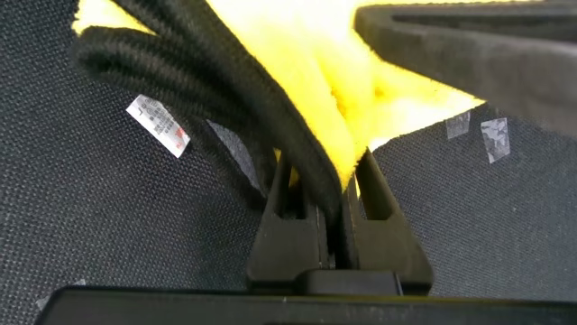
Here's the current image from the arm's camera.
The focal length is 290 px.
If you measured the small white tag at 147,109 with a tape, what would you get along its longest side?
2.3cm
